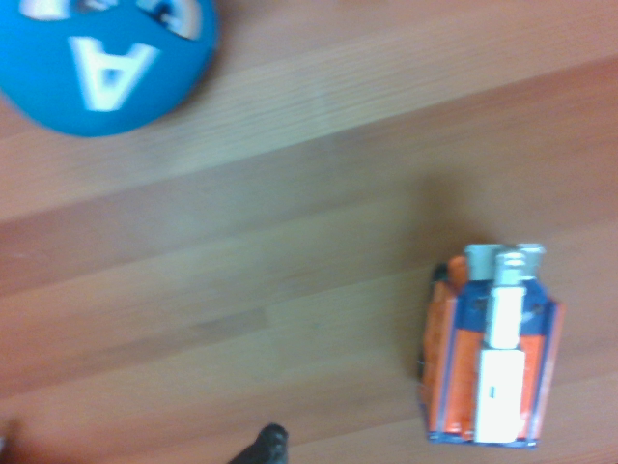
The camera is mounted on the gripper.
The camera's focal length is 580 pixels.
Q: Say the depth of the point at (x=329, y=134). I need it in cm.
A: About 30 cm
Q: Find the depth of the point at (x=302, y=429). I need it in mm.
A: About 326 mm
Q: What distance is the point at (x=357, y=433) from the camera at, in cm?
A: About 33 cm
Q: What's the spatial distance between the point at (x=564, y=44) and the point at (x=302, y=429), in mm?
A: About 242 mm
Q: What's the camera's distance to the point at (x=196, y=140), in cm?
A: About 31 cm
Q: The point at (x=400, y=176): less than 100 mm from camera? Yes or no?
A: No
